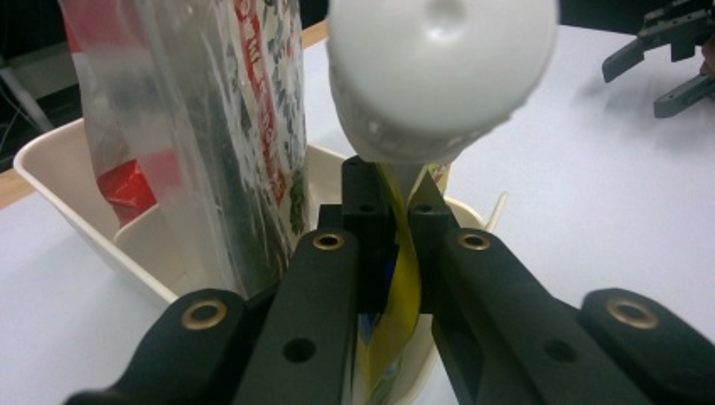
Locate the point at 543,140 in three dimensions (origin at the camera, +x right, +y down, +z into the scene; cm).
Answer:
(17.6, -5.9, 34.5)

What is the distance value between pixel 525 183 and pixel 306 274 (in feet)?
0.923

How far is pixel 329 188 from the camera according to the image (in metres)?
0.269

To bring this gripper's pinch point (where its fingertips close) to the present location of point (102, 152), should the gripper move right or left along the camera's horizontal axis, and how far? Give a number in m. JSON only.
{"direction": "left", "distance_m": 0.138}

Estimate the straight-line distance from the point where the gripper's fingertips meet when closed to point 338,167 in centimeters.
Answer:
14.9

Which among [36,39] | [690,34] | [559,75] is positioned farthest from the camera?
[36,39]

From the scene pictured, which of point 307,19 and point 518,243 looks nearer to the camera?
point 518,243

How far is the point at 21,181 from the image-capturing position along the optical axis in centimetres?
35.9

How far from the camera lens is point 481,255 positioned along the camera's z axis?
7.2 cm

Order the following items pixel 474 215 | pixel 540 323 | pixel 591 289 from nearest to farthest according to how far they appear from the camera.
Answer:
pixel 540 323 < pixel 474 215 < pixel 591 289

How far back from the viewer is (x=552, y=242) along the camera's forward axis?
26.0cm

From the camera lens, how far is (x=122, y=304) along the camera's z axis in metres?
0.235

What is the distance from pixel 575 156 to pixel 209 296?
13.76 inches

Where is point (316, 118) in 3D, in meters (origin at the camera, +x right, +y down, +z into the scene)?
(-0.044, -0.089, 0.387)

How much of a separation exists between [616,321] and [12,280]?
0.343 meters

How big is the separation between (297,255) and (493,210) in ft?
0.793

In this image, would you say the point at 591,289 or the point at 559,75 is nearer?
the point at 591,289

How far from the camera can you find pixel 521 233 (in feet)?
0.871

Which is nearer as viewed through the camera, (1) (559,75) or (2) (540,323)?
(2) (540,323)

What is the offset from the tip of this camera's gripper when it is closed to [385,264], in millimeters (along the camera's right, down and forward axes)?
(2, 20, -18)

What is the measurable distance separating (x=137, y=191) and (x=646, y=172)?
0.385 metres

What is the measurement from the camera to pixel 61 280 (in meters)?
0.250

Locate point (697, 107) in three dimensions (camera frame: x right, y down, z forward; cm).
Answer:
(35.4, -10.0, 37.9)

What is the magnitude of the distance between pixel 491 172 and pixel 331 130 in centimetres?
15.9

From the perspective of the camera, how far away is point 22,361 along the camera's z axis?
0.689ft

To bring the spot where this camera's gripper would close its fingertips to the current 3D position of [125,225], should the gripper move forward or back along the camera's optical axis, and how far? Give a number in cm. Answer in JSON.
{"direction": "forward", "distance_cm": 9.8}

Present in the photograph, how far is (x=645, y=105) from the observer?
385mm
